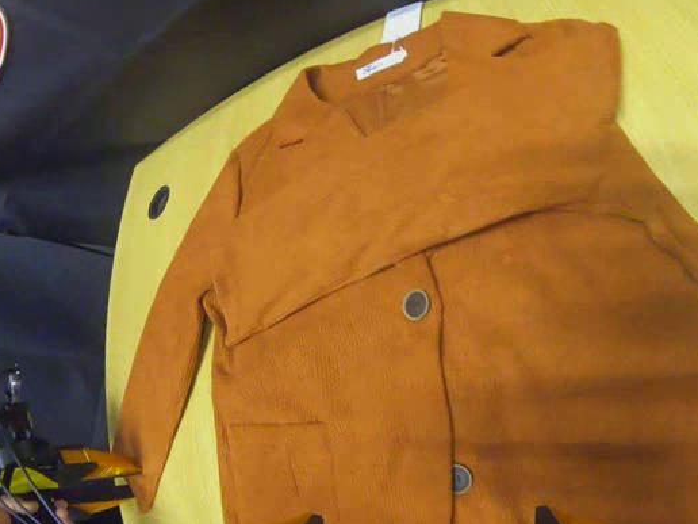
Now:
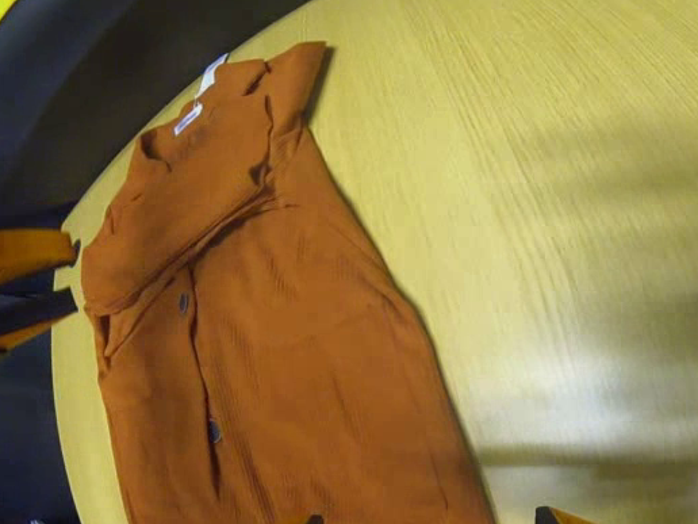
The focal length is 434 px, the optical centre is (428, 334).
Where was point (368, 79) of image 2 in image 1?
[678, 88]
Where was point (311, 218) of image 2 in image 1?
[643, 235]
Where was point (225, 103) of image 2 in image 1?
[466, 59]
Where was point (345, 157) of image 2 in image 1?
[680, 175]
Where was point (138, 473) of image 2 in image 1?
[269, 502]
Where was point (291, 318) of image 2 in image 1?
[623, 356]
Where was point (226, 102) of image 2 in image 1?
[469, 58]
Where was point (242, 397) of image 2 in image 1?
[524, 441]
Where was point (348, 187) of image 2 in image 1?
[688, 213]
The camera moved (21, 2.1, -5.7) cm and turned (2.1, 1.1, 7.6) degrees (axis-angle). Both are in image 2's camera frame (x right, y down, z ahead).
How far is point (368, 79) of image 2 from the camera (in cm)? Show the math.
Match in image 1: (678, 88)
Lens distortion: too large to triangulate
Depth by eye ≈ 30.8 cm
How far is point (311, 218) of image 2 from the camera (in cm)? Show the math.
Match in image 1: (643, 235)
Lens distortion: too large to triangulate
Depth by eye ≈ 30.1 cm
